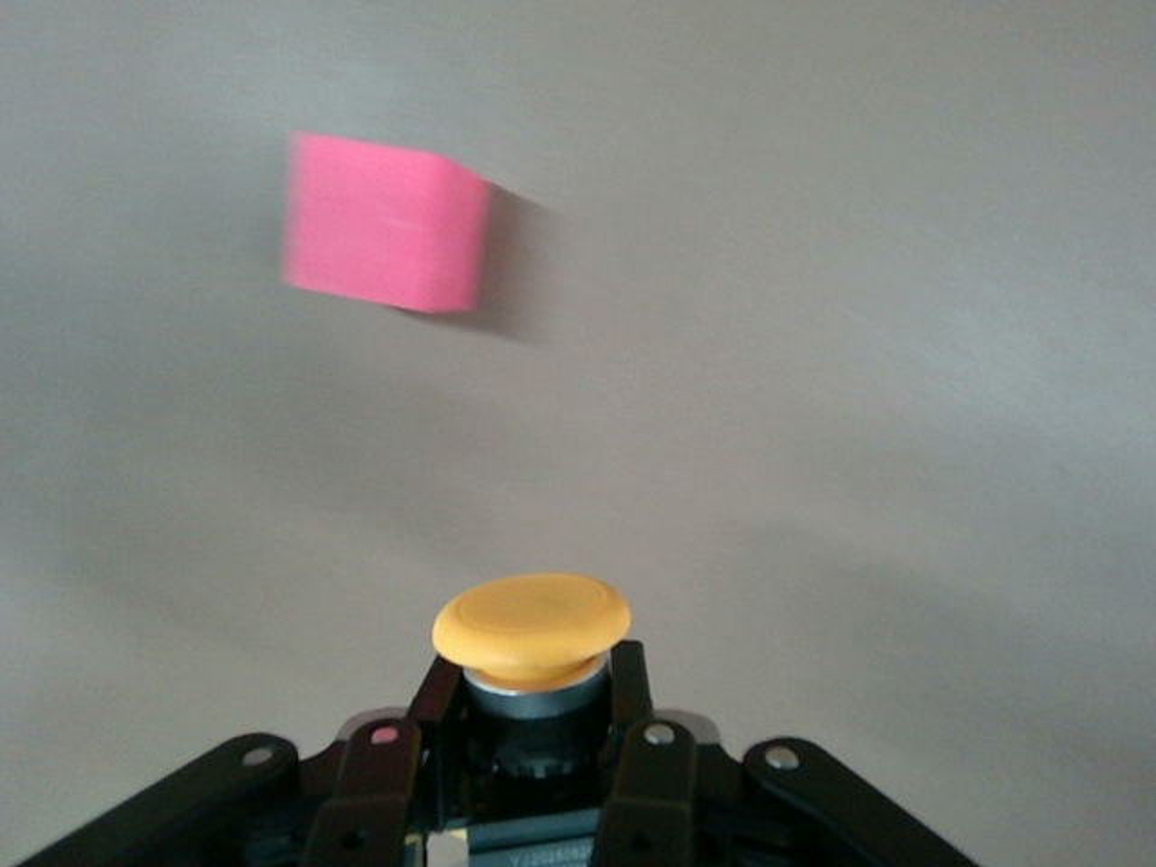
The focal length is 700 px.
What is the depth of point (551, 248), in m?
0.32
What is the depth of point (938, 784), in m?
0.34
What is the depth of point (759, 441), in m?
0.32
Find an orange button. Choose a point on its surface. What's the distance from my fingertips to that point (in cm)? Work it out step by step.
Where the fingertips would meet: pixel (539, 705), depth ≈ 16.4 cm
Orange button: pixel (531, 631), depth ≈ 12.2 cm
Ahead = object depth - fingertip depth = 12.2 - 16.4 = -4.2 cm
Right of the fingertips ≈ 0.1 cm
Down from the fingertips ≈ -2.9 cm
Distance = √(ahead² + right² + down²) = √((-4.2)² + 0.1² + (-2.9)²) = 5.1 cm
